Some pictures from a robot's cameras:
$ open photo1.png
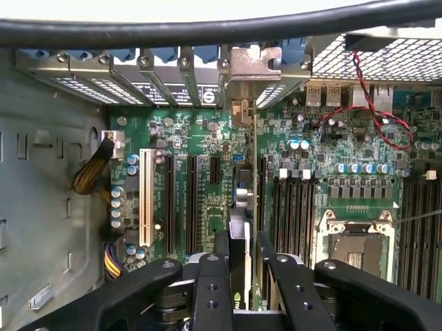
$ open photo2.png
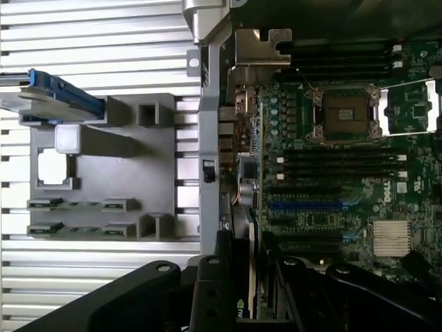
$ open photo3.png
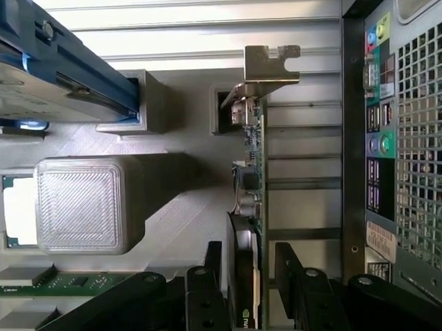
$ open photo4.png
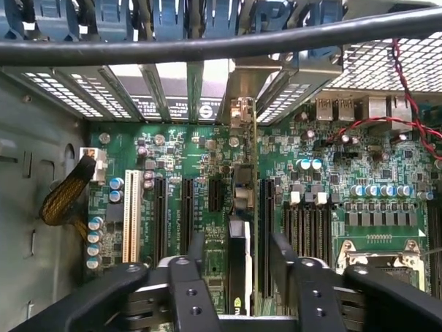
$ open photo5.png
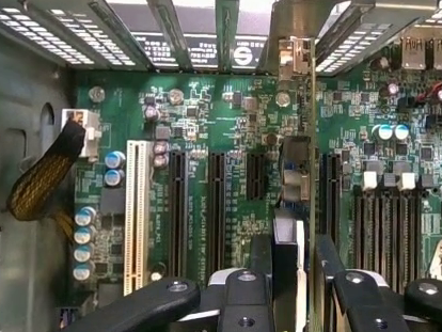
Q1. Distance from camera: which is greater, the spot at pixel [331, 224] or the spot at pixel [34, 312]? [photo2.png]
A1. I'd go with the spot at pixel [34, 312].

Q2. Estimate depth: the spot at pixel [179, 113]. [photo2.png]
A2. Close to 42.8 centimetres.

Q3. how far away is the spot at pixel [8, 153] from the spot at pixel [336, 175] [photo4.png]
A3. approx 22.1 centimetres

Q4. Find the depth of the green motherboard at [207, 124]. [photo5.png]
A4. Around 23.0 centimetres.

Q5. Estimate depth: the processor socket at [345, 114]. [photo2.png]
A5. Looks like 38.0 centimetres.

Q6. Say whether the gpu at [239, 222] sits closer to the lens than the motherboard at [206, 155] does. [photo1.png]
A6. Yes

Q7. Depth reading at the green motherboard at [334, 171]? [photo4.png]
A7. Somewhere near 23.6 centimetres.

